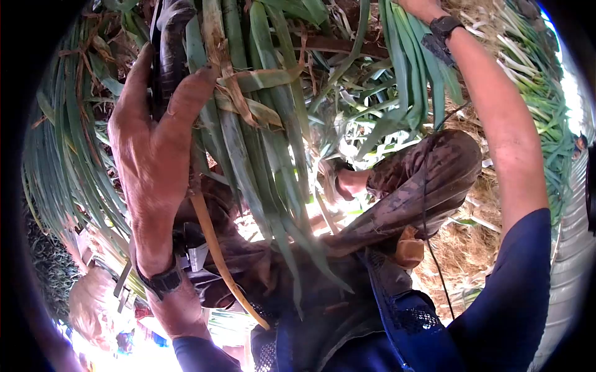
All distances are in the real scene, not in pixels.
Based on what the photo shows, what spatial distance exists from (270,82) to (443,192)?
36.9 cm

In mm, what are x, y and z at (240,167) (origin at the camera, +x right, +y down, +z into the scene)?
(-103, -32, 265)

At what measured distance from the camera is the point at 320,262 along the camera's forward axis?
298 millimetres

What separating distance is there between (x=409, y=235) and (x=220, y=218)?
356 mm

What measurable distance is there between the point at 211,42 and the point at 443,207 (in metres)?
0.516

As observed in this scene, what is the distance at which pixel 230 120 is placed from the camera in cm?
24.2

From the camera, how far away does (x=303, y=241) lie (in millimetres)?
308

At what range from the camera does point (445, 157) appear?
31.2 centimetres

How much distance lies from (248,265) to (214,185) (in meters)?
0.215

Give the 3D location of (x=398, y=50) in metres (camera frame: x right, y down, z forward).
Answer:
(0.180, -0.287, 0.285)

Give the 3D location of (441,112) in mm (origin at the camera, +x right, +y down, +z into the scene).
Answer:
(268, -158, 304)

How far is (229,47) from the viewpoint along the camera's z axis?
201mm

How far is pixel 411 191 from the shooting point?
0.349 metres

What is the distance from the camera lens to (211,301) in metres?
0.257

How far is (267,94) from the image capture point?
0.820ft

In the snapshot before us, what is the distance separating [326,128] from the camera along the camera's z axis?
589 mm
